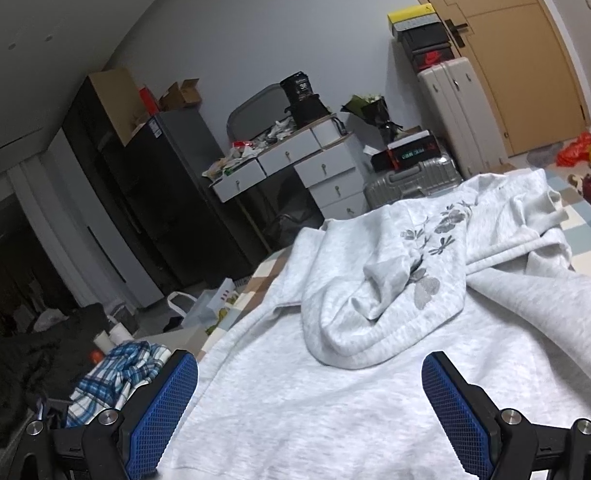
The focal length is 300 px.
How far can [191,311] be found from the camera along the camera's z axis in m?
1.147

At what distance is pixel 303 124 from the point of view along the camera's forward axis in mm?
1620

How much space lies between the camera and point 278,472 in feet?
0.598

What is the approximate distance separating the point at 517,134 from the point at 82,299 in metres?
3.955

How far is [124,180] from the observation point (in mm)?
2223

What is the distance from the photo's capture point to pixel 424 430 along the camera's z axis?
0.166 metres

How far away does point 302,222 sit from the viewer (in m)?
1.903

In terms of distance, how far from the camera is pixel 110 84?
2005 millimetres

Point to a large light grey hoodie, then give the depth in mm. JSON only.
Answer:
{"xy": [351, 417], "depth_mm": 201}

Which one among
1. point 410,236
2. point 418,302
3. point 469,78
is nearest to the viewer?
point 418,302

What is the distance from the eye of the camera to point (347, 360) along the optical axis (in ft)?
0.934

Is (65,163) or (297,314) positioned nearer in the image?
(297,314)

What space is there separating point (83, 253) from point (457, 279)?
330.4 cm

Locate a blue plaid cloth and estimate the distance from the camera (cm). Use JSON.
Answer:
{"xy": [119, 379], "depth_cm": 37.6}

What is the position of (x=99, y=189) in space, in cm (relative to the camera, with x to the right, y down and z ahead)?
(-189.4, -53.2, 241.5)

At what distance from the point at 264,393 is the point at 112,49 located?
3.063m

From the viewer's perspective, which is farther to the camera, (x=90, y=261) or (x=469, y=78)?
(x=90, y=261)

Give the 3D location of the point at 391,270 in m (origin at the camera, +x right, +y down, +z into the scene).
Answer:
(0.106, 0.033, 0.320)

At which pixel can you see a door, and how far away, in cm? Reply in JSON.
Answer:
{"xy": [520, 55], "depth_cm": 121.0}

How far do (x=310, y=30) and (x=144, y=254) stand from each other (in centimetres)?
237.6
